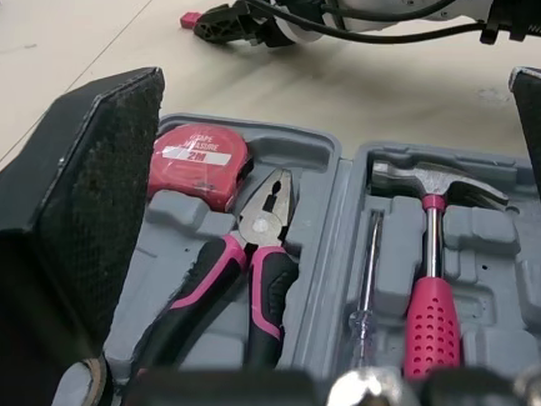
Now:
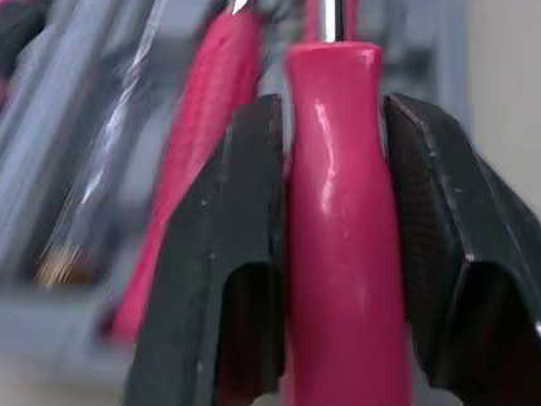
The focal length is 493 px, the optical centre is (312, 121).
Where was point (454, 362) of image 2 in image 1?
on the gripper
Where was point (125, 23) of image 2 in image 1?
[356, 278]
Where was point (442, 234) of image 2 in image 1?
on the gripper
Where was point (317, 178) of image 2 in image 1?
out of view
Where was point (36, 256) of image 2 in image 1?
out of view
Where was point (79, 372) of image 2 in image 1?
out of view
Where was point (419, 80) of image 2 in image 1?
out of view
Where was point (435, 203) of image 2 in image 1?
on the gripper
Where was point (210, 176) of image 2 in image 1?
on the gripper
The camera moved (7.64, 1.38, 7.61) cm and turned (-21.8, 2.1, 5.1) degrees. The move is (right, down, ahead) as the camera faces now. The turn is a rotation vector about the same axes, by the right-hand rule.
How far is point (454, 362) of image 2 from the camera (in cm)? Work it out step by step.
In image 1: it moves with the camera, so can't triangulate
Depth by eye ≈ 6.5 cm
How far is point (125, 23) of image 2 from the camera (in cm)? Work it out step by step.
In image 1: (356, 278)
Lens distortion: small
With the camera's turn undone = (356, 278) rotated by (21.8, -2.1, -5.1) degrees = (341, 82)
Shift in x = 341 - 125 = 216 px
Pixels from centre = 341 - 312 = 29 px
Depth = (focal length · move right - pixels from centre · move ahead) / shift = (493 · 7.64 - 29 · 7.61) / 216 = (3766.52 - 220.69) / 216 = 3545.83 / 216 = 16.4 cm
